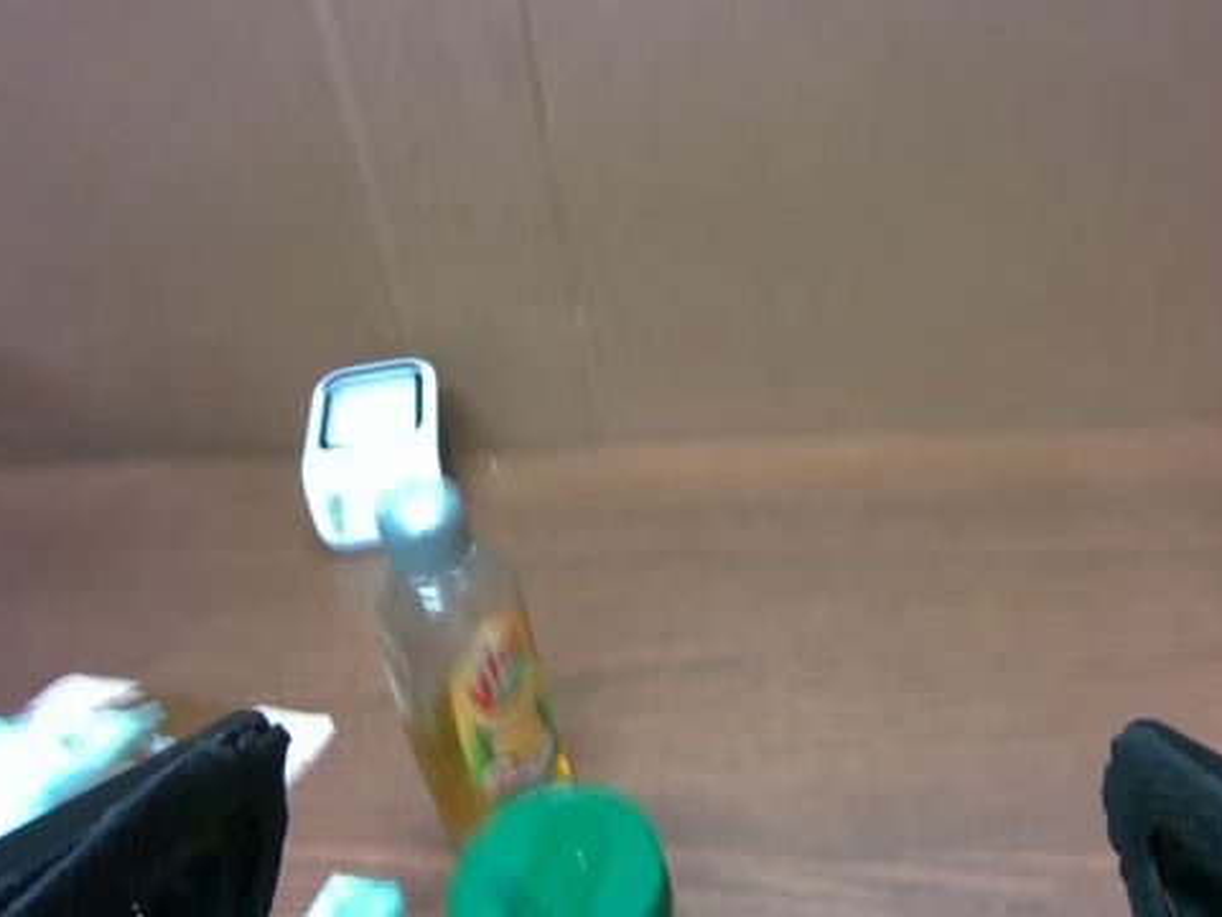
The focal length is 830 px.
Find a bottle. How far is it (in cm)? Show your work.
Pixel: (462, 663)
Edge pixels: (390, 675), (527, 635)
Size in pixels = sqrt((527 - 390)^2 + (675 - 635)^2) = 143 px
True size ≈ 5.2 cm
Distance from the camera = focal length * true size / size in pixels = 830 * 5.2 / 143 = 30.2 cm
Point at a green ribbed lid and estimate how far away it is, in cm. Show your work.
Pixel: (563, 857)
Edge pixels: (464, 850), (660, 850)
Size in pixels = 660 - 464 = 196 px
True size ≈ 6.2 cm
Distance from the camera = focal length * true size / size in pixels = 830 * 6.2 / 196 = 26.3 cm
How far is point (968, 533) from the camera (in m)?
0.523
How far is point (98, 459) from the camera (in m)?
0.761
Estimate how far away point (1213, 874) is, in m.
0.076
